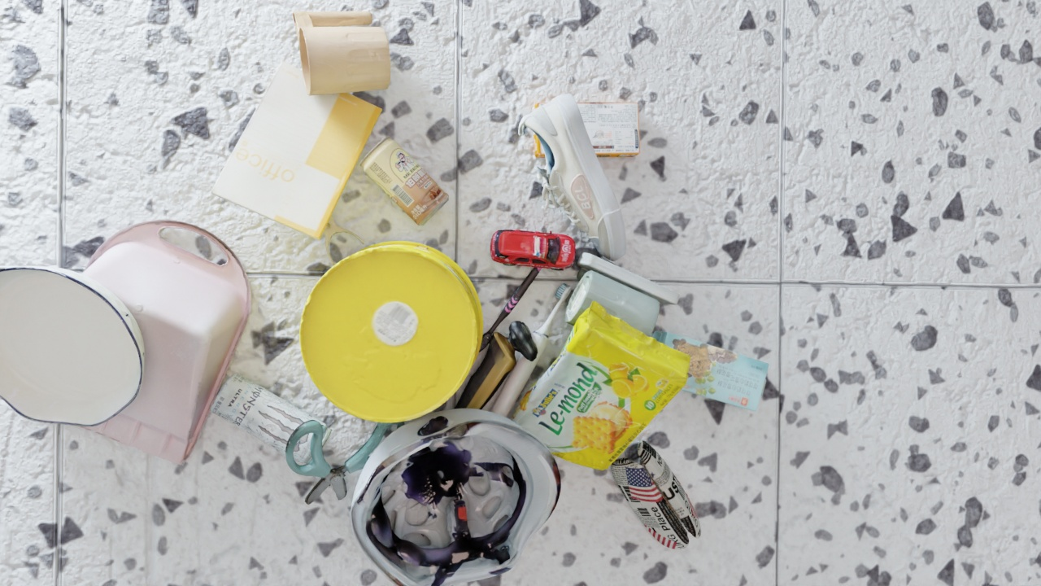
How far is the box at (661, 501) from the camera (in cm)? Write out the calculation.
Edge pixels: (626, 449), (687, 544)
True size ≈ 16.3 cm
Size in pixels = √((687 − 626)² + (544 − 449)²) = 113 px
Focal length ≈ 750 px
Distance = focal length × true size ÷ size in pixels = 750 × 16.3 ÷ 113 = 108.2 cm
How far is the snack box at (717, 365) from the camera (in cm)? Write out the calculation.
Edge pixels: (653, 337), (768, 370)
True size ≈ 17.5 cm
Size in pixels = √((768 − 653)² + (370 − 337)²) = 120 px
Distance = focal length × true size ÷ size in pixels = 750 × 17.5 ÷ 120 = 109.4 cm
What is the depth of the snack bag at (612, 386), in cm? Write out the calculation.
Edge pixels: (642, 332), (556, 456)
True size ≈ 20.1 cm
Size in pixels = √((642 − 556)² + (456 − 332)²) = 151 px
Distance = focal length × true size ÷ size in pixels = 750 × 20.1 ÷ 151 = 99.8 cm
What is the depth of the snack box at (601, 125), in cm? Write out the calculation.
Edge pixels: (533, 136), (639, 134)
True size ≈ 15.1 cm
Size in pixels = √((639 − 533)² + (136 − 134)²) = 106 px
Distance = focal length × true size ÷ size in pixels = 750 × 15.1 ÷ 106 = 106.8 cm
